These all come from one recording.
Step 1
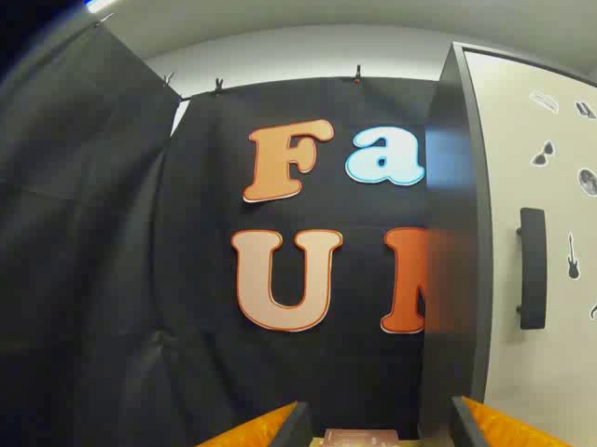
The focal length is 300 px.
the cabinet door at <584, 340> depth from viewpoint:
211 millimeters
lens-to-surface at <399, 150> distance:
852 millimeters
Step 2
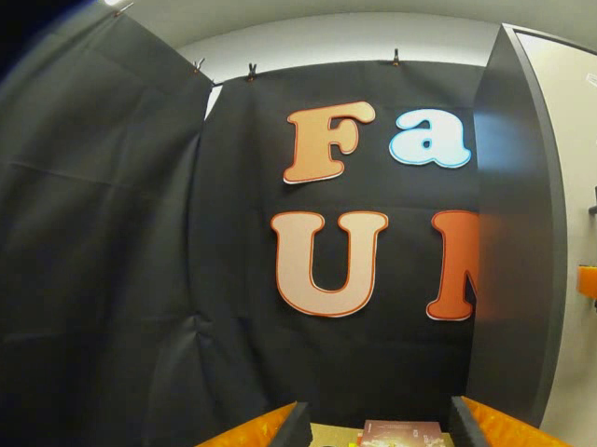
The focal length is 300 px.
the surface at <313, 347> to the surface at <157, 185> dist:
711 millimeters
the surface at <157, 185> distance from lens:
850 millimeters
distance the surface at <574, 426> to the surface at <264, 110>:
1187 millimeters
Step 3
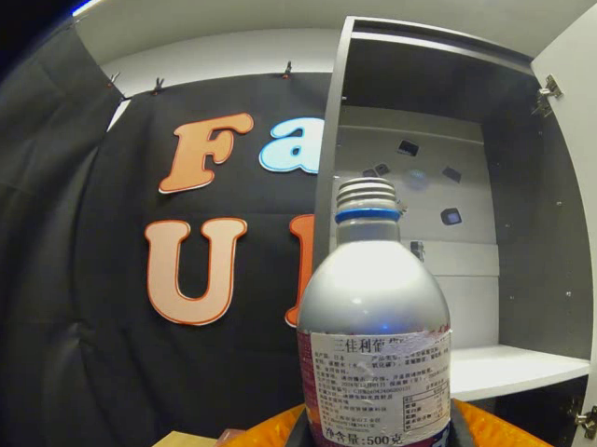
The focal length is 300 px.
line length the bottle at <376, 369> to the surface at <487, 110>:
730 millimeters
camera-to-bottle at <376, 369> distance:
83 millimeters
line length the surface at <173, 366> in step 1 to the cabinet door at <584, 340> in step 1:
1016 millimeters
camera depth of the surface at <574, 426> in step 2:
149 millimeters
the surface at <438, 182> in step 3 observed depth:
593 millimeters
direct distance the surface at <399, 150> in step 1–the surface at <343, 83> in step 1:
394 millimeters
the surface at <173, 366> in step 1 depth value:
788 millimeters
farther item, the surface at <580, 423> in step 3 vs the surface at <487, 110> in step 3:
the surface at <487, 110> in step 3
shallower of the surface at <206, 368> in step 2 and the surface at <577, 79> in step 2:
the surface at <577, 79> in step 2
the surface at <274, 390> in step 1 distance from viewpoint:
744 millimeters
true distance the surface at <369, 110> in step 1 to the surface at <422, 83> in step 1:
252 millimeters
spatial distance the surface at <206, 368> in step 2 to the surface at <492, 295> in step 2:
820 millimeters
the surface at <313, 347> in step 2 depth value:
742 millimeters
